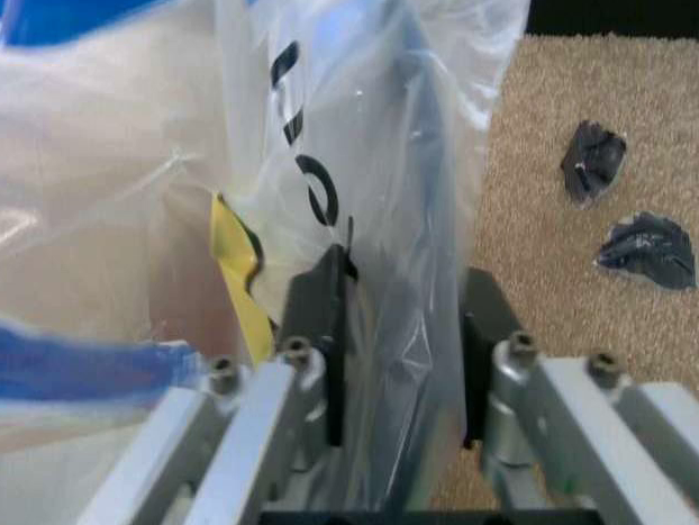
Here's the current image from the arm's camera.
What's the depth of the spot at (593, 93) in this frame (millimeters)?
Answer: 344 millimeters from the camera.
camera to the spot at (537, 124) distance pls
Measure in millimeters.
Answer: 357 millimeters or so.
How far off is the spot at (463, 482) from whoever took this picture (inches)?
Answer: Maybe 11.3 inches.
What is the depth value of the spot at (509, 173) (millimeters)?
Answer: It's roughly 355 millimeters from the lens.
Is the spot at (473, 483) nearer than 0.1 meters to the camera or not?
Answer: no
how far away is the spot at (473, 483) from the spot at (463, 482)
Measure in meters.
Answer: About 0.008 meters apart.
